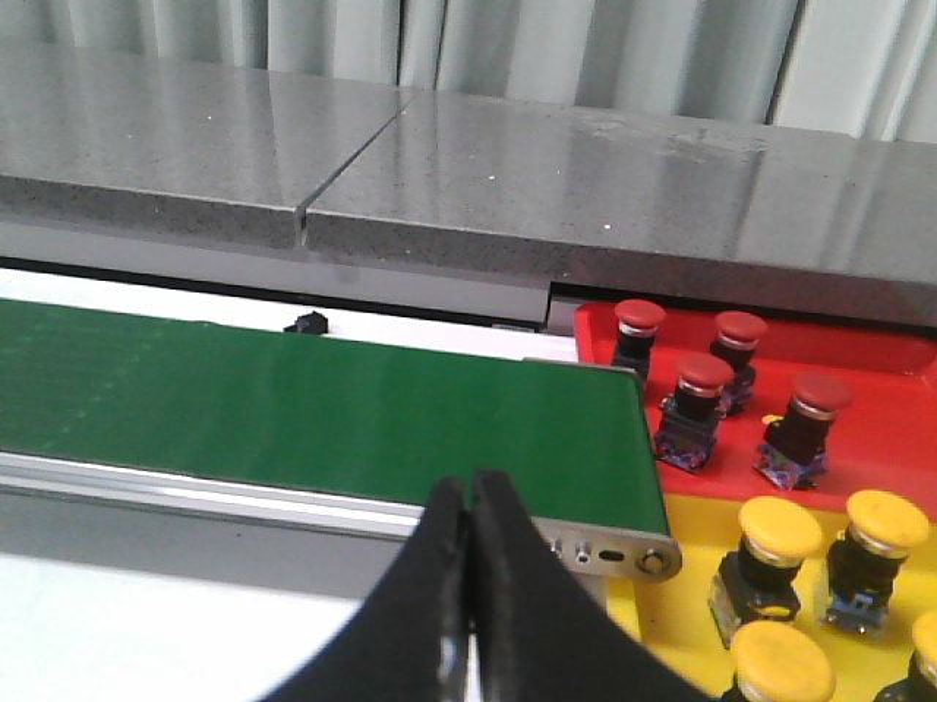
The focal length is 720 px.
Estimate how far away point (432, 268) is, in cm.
63.8
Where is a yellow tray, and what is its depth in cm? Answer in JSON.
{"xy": [665, 614], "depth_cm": 39.0}
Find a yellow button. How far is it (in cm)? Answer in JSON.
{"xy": [782, 666], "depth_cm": 27.8}
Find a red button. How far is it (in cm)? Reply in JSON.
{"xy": [822, 391], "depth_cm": 45.7}
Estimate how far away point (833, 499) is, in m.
0.436
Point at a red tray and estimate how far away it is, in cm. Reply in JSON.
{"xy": [883, 439], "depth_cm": 55.0}
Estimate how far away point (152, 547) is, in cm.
40.4
